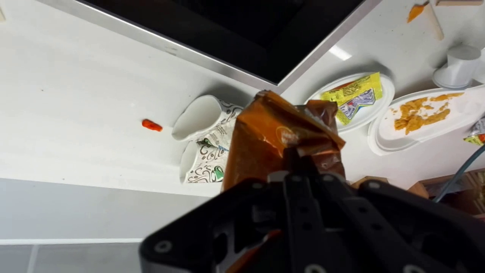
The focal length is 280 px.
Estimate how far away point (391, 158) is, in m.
0.665
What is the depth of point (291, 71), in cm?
36.1
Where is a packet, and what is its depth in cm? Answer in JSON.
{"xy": [254, 151], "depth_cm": 16.7}
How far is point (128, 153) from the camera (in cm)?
44.9
